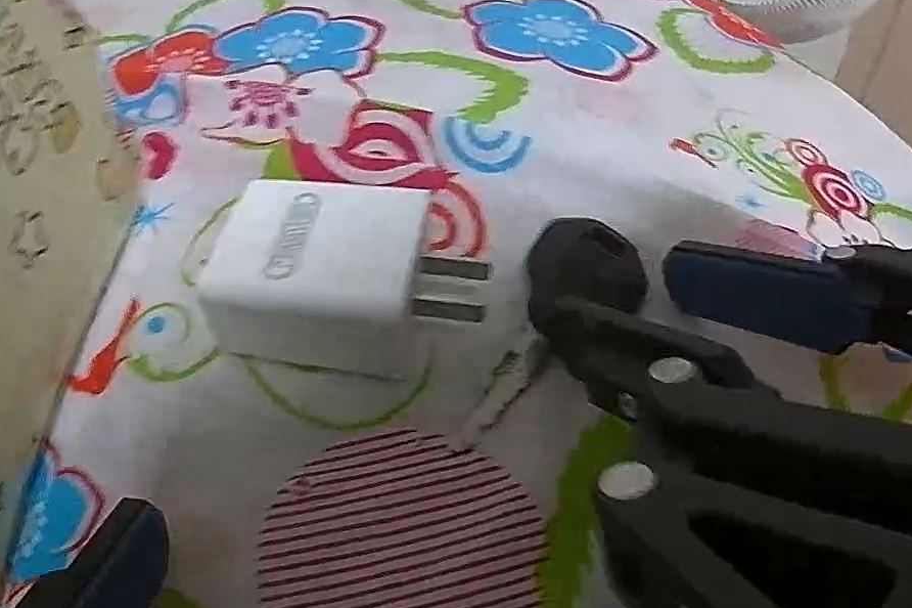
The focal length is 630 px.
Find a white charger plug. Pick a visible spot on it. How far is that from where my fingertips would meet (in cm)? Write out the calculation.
Where the fingertips would meet: pixel (412, 492), depth ≈ 13.1 cm
White charger plug: pixel (314, 275), depth ≈ 12.8 cm
Forward = object depth − fingertip depth = 12.8 − 13.1 = -0.3 cm
Right of the fingertips ≈ -2.0 cm
Down from the fingertips ≈ -4.6 cm
Distance = √(forward² + right² + down²) = √((-0.3)² + (-2.0)² + (-4.6)²) = 5.0 cm
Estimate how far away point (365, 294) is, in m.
0.125
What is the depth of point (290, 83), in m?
0.219
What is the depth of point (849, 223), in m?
0.174
